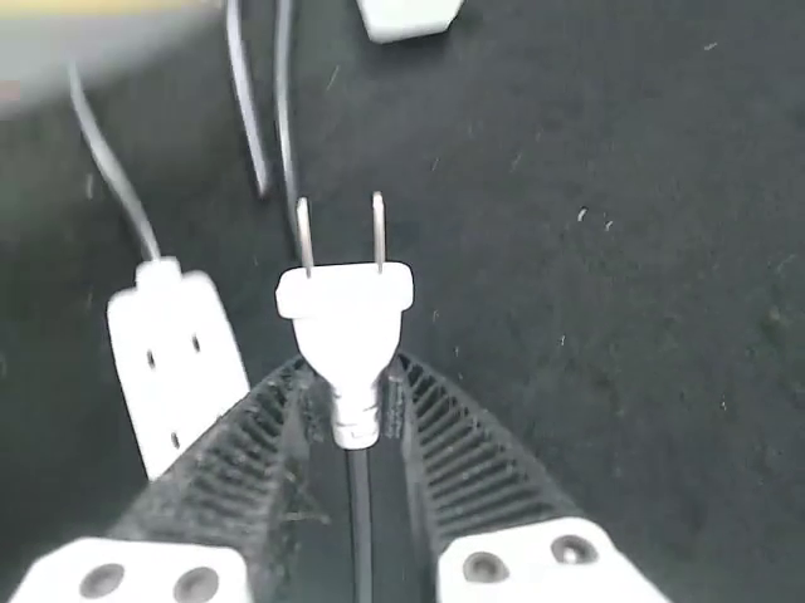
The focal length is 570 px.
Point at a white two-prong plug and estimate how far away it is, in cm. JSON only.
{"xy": [345, 308], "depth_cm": 10.8}
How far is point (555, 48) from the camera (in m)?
0.206
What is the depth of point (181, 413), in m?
0.150
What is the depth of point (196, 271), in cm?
17.4
